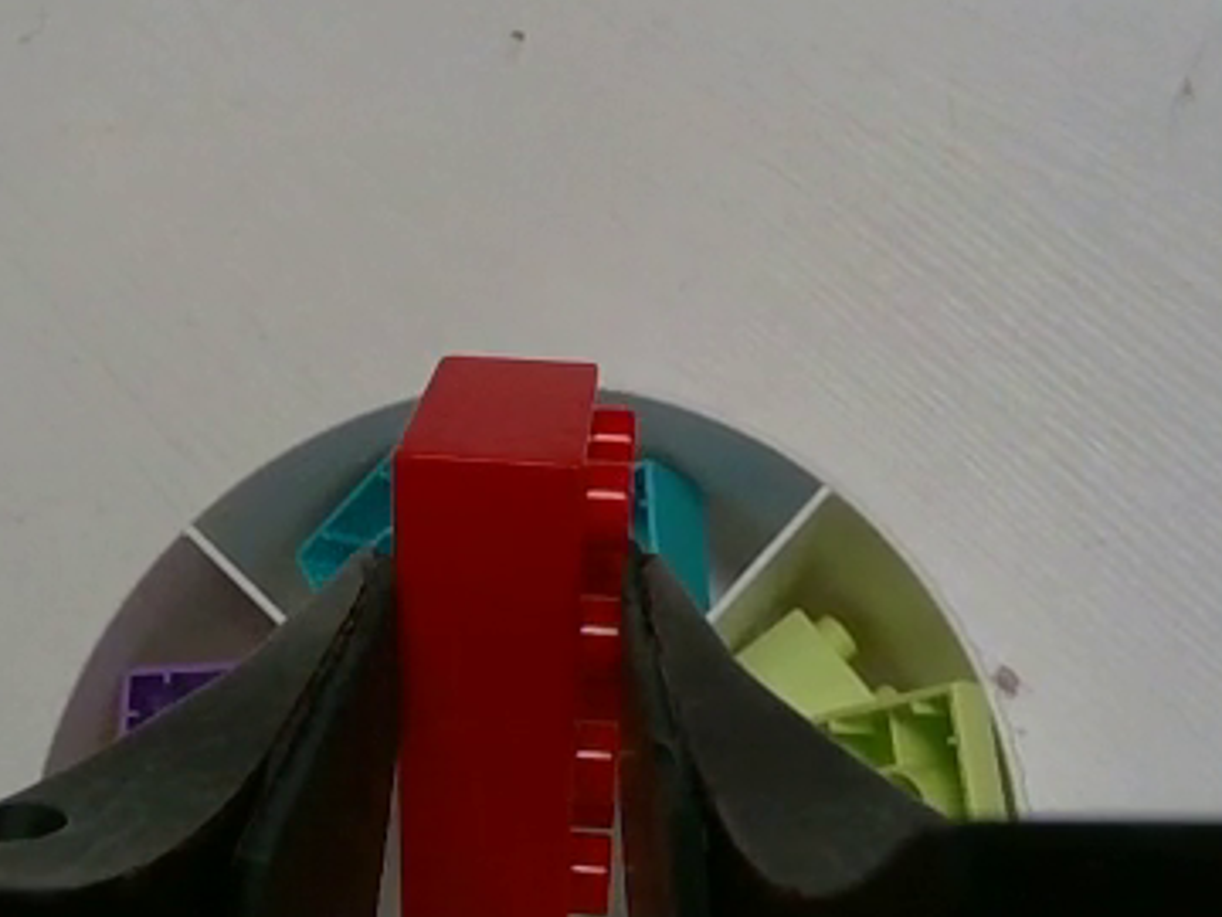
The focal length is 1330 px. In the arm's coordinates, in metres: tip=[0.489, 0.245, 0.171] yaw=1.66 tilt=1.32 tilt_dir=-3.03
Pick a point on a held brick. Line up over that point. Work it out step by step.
Held brick: at (497, 653)
Spot straight below the gripper: (511, 585)
Error right in the image ≈ 0.000 m
Error up in the image ≈ -0.010 m
Image right, in the arm's axes = (cos(yaw), sin(yaw)) = (cos(1.66), sin(1.66)) = (-0.089, 0.996)
Image up, in the arm's axes = (-sin(yaw), cos(yaw)) = (-0.996, -0.089)
Move = error right * image right + error up * image up = 0.000 * (-0.089, 0.996) + (-0.010) * (-0.996, -0.089) = (0.010, 0.001) m
New position = tip + move = (0.489, 0.245) + (0.010, 0.001) = (0.499, 0.246) m
Length of the move = sqrt(0.010^2 + 0.001^2) = 0.010 m
Lined up before the move (within 0.02 m)? 0.010 < 0.02, so yes
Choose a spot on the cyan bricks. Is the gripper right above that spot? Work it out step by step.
Cyan bricks: at (361, 521)
Spot straight below the gripper: (511, 585)
Error right in the image ≈ -0.037 m
Error up in the image ≈ 0.038 m
Image right, in the arm's axes = (cos(yaw), sin(yaw)) = (cos(1.66), sin(1.66)) = (-0.089, 0.996)
Image up, in the arm's axes = (-sin(yaw), cos(yaw)) = (-0.996, -0.089)
Move = error right * image right + error up * image up = -0.037 * (-0.089, 0.996) + 0.038 * (-0.996, -0.089) = (-0.035, -0.040) m
New position = tip + move = (0.489, 0.245) + (-0.035, -0.040) = (0.454, 0.205) m
Length of the move = sqrt((-0.035)^2 + (-0.040)^2) = 0.053 m
Lined up (within 0.02 m)? 0.053 >= 0.02, so no
